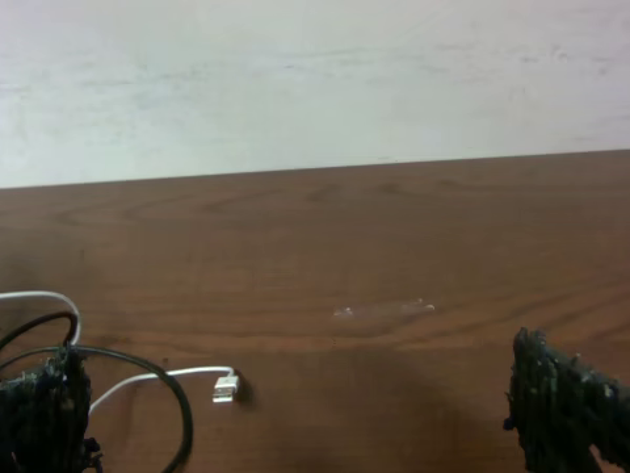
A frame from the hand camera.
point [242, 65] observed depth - 54.3 centimetres
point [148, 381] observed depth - 30.6 centimetres
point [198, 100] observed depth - 56.4 centimetres
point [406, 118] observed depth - 59.2 centimetres
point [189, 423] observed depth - 27.5 centimetres
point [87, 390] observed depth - 9.4 centimetres
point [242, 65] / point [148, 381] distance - 40.6 centimetres
